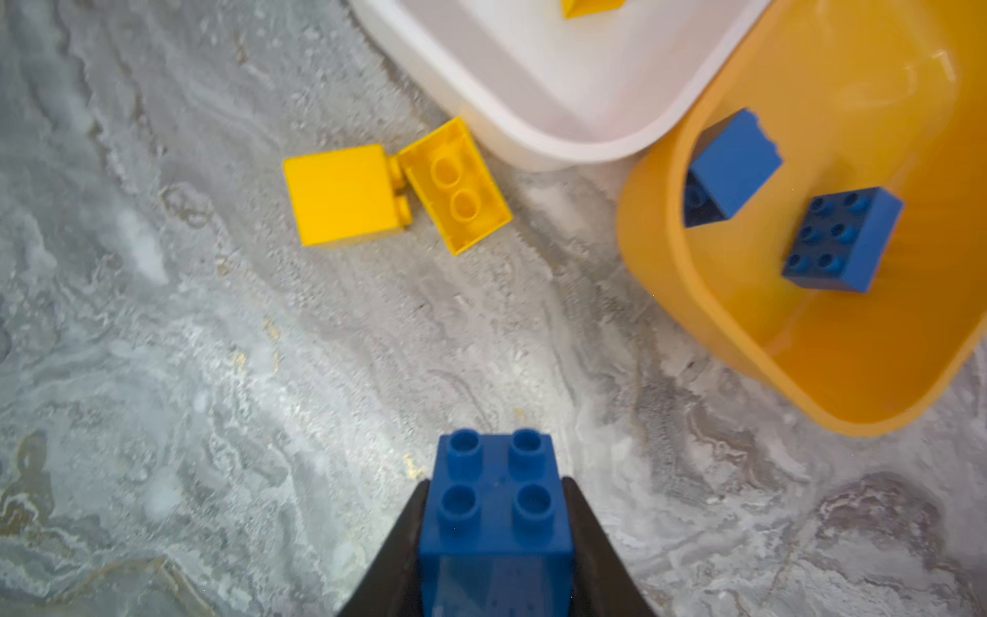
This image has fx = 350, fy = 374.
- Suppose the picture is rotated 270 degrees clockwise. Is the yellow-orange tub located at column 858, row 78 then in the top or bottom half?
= top
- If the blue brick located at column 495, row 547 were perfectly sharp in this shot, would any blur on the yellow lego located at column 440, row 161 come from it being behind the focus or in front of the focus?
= behind the focus
